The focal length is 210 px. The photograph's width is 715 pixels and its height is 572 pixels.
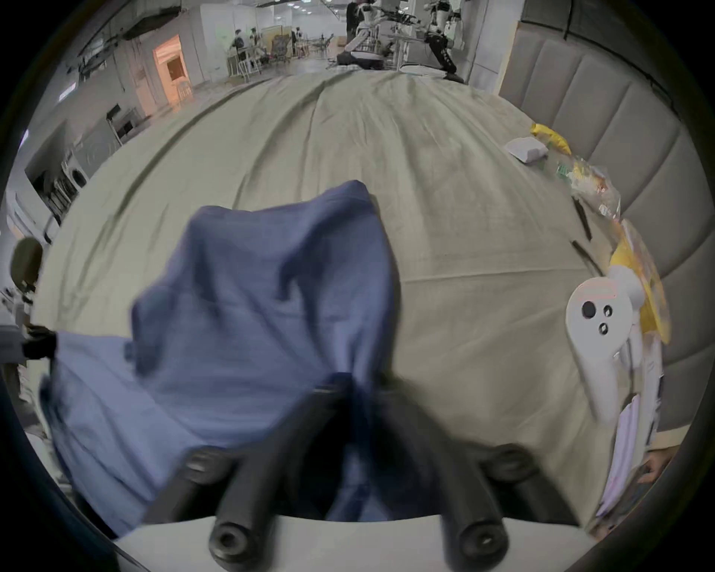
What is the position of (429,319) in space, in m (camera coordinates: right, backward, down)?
(0.041, -0.116, 0.019)

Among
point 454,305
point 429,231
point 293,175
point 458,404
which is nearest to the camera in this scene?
point 458,404

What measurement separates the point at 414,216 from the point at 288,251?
0.303ft

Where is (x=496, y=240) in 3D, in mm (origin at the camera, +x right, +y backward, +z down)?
(110, -142, -37)

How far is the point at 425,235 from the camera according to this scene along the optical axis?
0.459ft

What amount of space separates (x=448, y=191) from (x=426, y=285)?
96 mm

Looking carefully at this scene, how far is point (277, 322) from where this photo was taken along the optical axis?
113mm

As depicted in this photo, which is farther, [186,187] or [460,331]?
[186,187]

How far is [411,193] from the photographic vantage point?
0.514ft

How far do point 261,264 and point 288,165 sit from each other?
0.360 feet

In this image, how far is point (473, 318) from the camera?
0.381 ft

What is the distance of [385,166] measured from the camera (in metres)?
0.171

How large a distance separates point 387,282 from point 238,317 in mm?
91

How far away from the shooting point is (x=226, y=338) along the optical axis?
10.8 cm

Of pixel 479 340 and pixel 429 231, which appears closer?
pixel 479 340

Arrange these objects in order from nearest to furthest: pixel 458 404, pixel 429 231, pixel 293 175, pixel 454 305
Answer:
1. pixel 458 404
2. pixel 454 305
3. pixel 429 231
4. pixel 293 175

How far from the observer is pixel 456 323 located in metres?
0.115

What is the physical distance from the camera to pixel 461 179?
17.1 cm

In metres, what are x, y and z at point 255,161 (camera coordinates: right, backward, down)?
(-0.104, -0.175, -0.128)

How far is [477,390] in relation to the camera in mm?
99

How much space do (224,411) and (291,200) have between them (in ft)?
0.496

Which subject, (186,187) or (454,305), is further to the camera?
(186,187)
